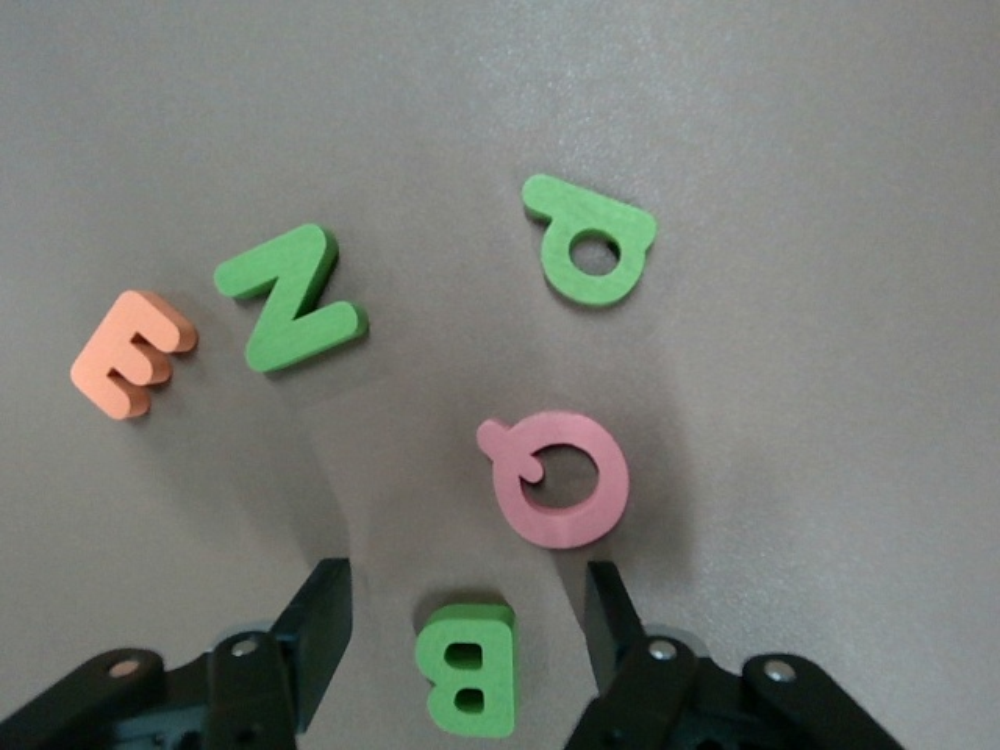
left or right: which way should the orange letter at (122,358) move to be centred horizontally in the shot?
right

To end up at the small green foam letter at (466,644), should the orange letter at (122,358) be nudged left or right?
right

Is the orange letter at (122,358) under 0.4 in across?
No

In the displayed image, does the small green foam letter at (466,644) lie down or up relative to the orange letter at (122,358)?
down

